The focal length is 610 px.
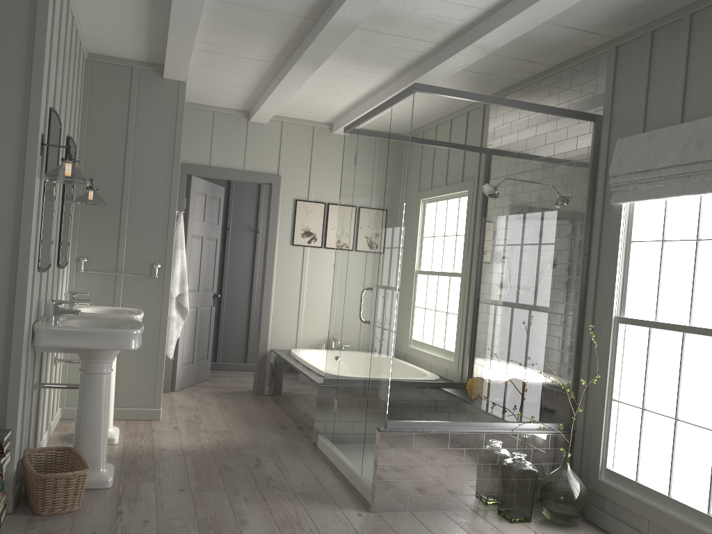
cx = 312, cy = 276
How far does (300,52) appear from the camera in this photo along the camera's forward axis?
4.06 meters

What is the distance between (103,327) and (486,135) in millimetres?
2499

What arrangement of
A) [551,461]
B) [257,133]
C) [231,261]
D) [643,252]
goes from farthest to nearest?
[231,261] → [257,133] → [551,461] → [643,252]

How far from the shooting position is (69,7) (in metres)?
3.57

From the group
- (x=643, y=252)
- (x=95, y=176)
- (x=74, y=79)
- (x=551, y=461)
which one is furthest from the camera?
(x=95, y=176)

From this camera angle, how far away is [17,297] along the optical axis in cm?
295

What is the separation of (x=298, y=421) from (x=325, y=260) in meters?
1.88

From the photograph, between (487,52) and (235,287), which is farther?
(235,287)

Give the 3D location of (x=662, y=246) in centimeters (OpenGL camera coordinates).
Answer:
(183, 16, -321)

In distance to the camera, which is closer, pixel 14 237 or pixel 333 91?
pixel 14 237

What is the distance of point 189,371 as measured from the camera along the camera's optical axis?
6229mm

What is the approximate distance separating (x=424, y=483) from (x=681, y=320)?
157 cm

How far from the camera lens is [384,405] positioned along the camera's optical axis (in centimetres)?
345

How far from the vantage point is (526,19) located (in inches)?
126

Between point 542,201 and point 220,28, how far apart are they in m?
2.27

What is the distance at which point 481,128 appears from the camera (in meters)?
3.49

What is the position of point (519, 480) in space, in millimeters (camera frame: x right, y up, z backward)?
(1127, -1111, -3354)

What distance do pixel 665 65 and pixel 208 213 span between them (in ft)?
14.1

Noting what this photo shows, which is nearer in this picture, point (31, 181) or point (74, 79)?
point (31, 181)

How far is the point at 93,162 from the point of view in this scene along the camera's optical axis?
184 inches

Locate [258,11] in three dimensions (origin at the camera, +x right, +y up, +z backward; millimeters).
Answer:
(-319, 1557, -3608)

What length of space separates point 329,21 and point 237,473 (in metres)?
2.73

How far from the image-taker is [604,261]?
11.6ft
